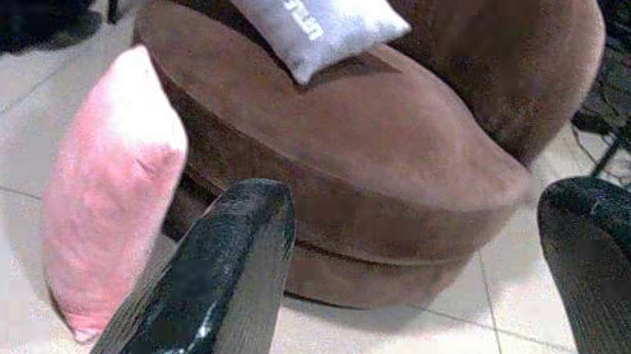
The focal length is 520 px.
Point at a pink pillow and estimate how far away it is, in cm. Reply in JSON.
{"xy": [123, 150], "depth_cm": 64.5}
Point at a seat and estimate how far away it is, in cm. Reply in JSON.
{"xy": [406, 148], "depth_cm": 80.5}
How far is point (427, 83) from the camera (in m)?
1.04
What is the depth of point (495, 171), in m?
0.89
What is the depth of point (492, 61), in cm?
101.8
